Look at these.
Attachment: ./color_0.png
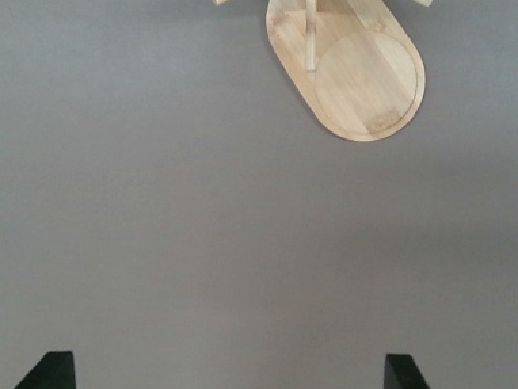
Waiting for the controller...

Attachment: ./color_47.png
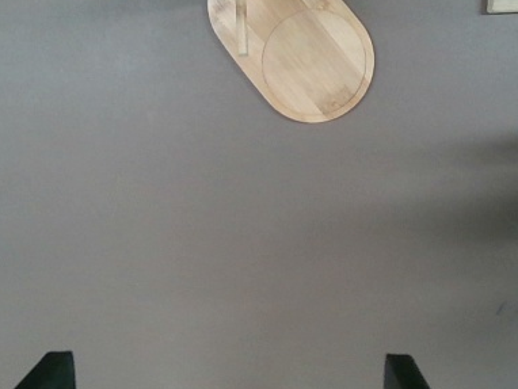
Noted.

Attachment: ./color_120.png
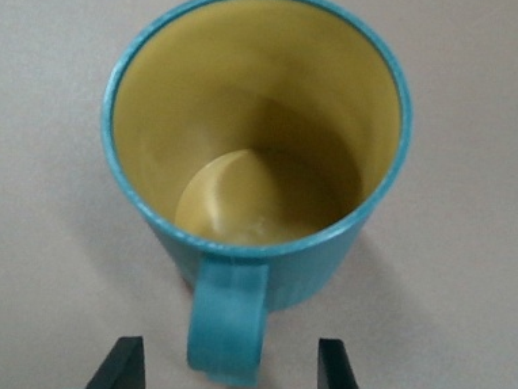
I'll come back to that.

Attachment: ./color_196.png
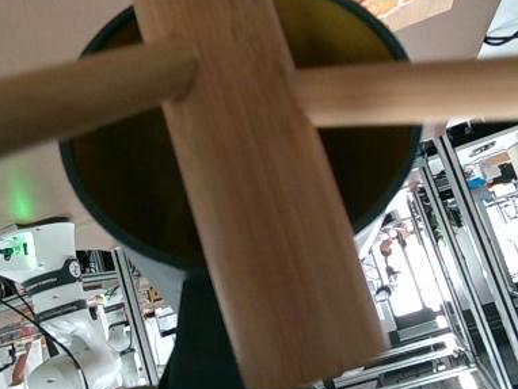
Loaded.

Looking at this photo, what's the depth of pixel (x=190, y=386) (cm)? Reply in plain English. Maybe 11.2 centimetres.
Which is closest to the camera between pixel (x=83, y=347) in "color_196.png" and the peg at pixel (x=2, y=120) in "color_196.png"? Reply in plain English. The peg at pixel (x=2, y=120) in "color_196.png" is closer to the camera.
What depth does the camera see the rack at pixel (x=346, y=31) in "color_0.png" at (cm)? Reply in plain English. I'd estimate 59.8 centimetres.
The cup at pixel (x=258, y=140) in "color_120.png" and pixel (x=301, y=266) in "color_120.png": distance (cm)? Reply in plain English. Looks like 9.8 centimetres.
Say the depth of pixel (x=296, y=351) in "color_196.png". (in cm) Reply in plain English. It's 8.2 centimetres away.
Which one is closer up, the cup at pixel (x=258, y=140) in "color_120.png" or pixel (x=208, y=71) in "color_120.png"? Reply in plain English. Going with pixel (x=208, y=71) in "color_120.png".
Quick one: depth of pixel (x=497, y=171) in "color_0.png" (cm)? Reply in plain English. About 63.1 centimetres.
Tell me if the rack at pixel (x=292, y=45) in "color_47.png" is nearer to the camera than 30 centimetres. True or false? false
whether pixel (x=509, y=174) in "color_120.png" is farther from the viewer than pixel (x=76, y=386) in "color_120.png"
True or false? true
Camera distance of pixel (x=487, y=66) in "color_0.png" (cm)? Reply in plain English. Roughly 60.8 centimetres.
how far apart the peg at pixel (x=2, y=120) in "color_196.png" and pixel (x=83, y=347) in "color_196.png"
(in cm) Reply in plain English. Straight line: 118.8 centimetres.
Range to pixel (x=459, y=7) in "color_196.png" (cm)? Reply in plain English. 71.9 centimetres from the camera.
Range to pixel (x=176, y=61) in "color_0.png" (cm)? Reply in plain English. 62.1 centimetres or so.
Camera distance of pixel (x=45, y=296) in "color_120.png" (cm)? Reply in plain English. I'd estimate 21.6 centimetres.
